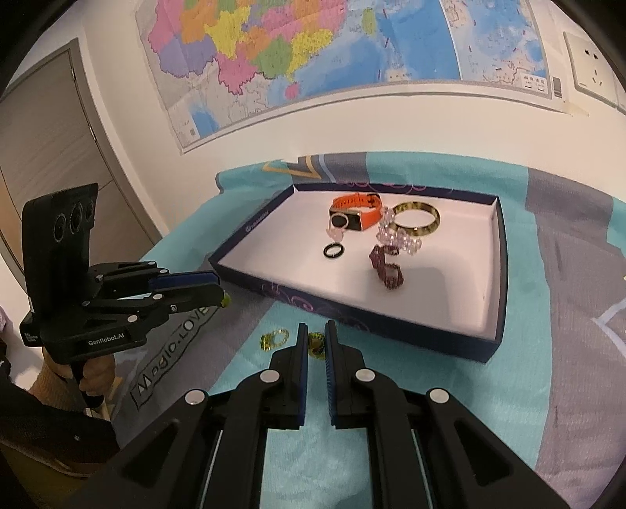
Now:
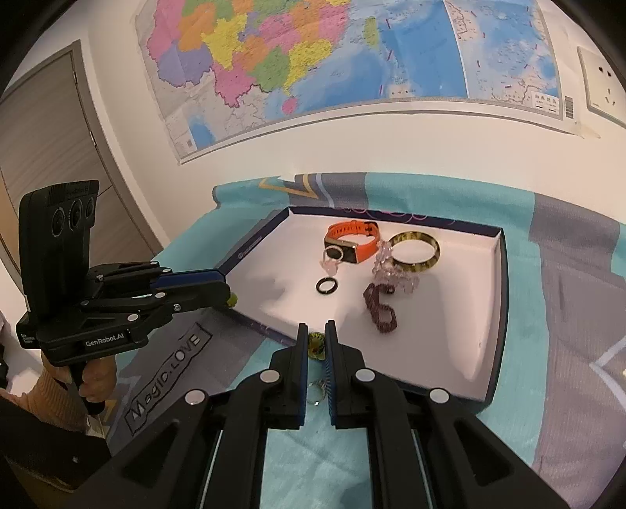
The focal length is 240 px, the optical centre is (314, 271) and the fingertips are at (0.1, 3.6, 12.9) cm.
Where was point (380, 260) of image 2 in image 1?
[384, 224]
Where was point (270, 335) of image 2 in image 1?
[280, 295]
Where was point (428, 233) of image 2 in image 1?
[428, 203]
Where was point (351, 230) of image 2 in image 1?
[354, 202]
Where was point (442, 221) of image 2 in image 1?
[441, 191]
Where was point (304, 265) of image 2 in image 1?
[311, 234]
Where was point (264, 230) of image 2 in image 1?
[270, 206]
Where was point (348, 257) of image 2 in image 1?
[352, 225]
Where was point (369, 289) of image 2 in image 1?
[375, 250]
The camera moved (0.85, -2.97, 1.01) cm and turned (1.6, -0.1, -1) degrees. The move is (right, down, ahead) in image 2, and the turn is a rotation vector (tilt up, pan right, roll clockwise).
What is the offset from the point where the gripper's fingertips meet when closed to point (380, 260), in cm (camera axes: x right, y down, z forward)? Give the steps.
Same point in image 1: (384, 224)
Lens distortion: small
Without the rotation = (384, 224) rotated by (-1.6, 0.1, 1) degrees = (385, 232)
Parallax in y = 232 - 260 = -28 px
Pixels from centre = 232 - 271 = -39 px
Depth = (focal length * move down - pixels from centre * move ahead) / parallax = (240 * (-2.97) - (-39) * 1.01) / (-28) = (-712.8 - (-39.39)) / (-28) = -673.41 / (-28) = 24.1 cm
Right of the camera ~ 6.8 cm
Down from the camera ~ -1.1 cm
Offset = (right, down, depth) - fingertips = (6.8, -1.1, 24.1) - (0.1, 3.6, 12.9) = (6.7, -4.7, 11.2) cm
Is that point where the fingertips would close? no
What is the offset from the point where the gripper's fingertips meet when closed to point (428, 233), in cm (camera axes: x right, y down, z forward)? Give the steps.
Same point in image 1: (428, 203)
Lens distortion: too large to triangulate
Depth ~ 25.1 cm
Right of the camera ~ 13.1 cm
Down from the camera ~ -4.3 cm
Offset = (right, down, depth) - fingertips = (13.1, -4.3, 25.1) - (0.1, 3.6, 12.9) = (13.0, -7.9, 12.2) cm
Is that point where the fingertips would close? no
